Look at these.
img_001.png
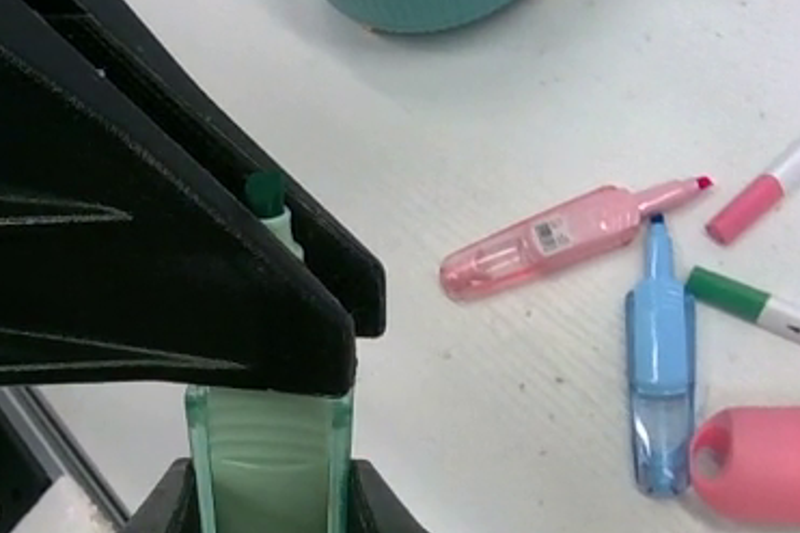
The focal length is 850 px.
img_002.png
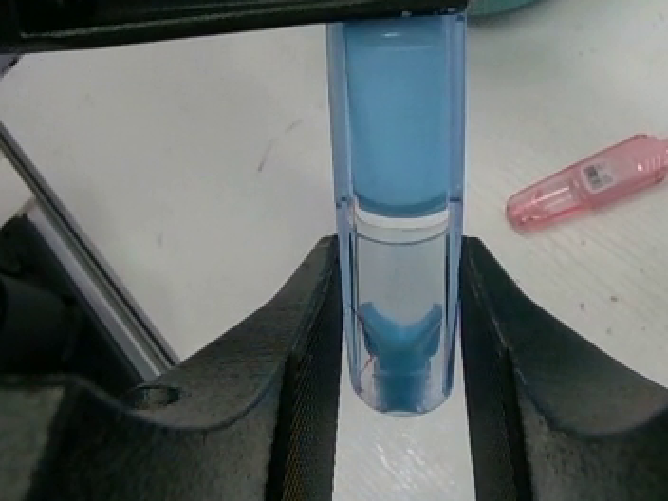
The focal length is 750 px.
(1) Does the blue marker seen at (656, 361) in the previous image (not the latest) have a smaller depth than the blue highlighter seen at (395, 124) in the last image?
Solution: No
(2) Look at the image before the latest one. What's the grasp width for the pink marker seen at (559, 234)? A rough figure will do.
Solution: 26 mm
